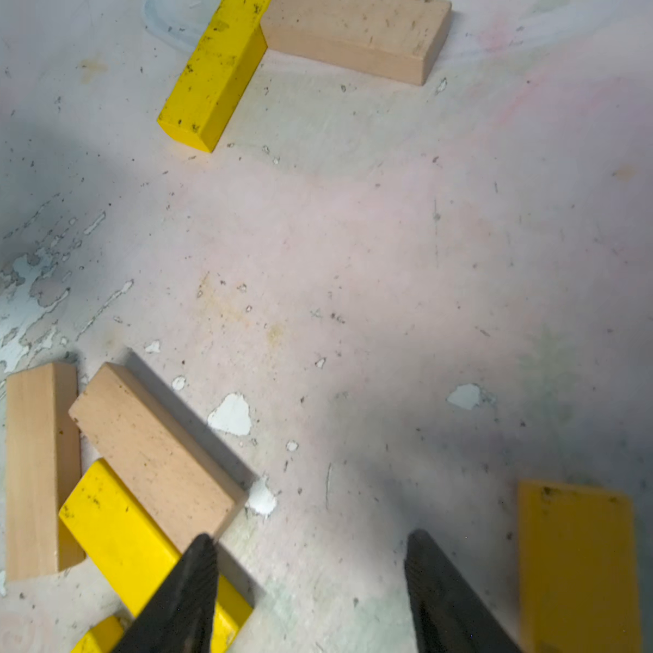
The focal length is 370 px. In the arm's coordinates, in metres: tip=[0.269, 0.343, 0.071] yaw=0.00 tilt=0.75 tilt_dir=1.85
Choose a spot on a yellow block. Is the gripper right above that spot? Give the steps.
Yellow block: at (578, 579)
Where the gripper would land: (338, 507)
Offset right in the picture ≈ 0.078 m
Offset up in the picture ≈ -0.014 m
Picture right, in the arm's axes = (cos(yaw), sin(yaw)) = (cos(0.00), sin(0.00)) = (1.000, 0.000)
Picture up, in the arm's axes = (-sin(yaw), cos(yaw)) = (0.000, 1.000)
Move = offset right · picture right + offset up · picture up = 0.078 · (1.000, 0.000) + (-0.014) · (0.000, 1.000) = (0.078, -0.014) m
Goal = tip + move = (0.269, 0.343) + (0.078, -0.014) = (0.347, 0.329) m
Distance to move = √(0.078² + (-0.014)²) = 0.079 m
Lined up (within 0.02 m)? 0.079 ≥ 0.02, so no
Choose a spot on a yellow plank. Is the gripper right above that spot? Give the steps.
Yellow plank: at (229, 50)
Where the gripper would land: (338, 507)
Offset right in the picture ≈ -0.049 m
Offset up in the picture ≈ 0.209 m
Picture right, in the arm's axes = (cos(yaw), sin(yaw)) = (cos(0.00), sin(0.00)) = (1.000, 0.000)
Picture up, in the arm's axes = (-sin(yaw), cos(yaw)) = (0.000, 1.000)
Move = offset right · picture right + offset up · picture up = -0.049 · (1.000, 0.000) + 0.209 · (0.000, 1.000) = (-0.049, 0.209) m
Goal = tip + move = (0.269, 0.343) + (-0.049, 0.209) = (0.220, 0.552) m
Distance to move = √((-0.049)² + 0.209²) = 0.215 m
Lined up (within 0.02 m)? 0.215 ≥ 0.02, so no
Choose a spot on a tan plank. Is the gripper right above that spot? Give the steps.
Tan plank: at (44, 470)
Where the gripper would land: (338, 507)
Offset right in the picture ≈ -0.137 m
Offset up in the picture ≈ 0.011 m
Picture right, in the arm's axes = (cos(yaw), sin(yaw)) = (cos(0.00), sin(0.00)) = (1.000, 0.000)
Picture up, in the arm's axes = (-sin(yaw), cos(yaw)) = (0.000, 1.000)
Move = offset right · picture right + offset up · picture up = -0.137 · (1.000, 0.000) + 0.011 · (0.000, 1.000) = (-0.137, 0.011) m
Goal = tip + move = (0.269, 0.343) + (-0.137, 0.011) = (0.132, 0.354) m
Distance to move = √((-0.137)² + 0.011²) = 0.137 m
Lined up (within 0.02 m)? 0.137 ≥ 0.02, so no
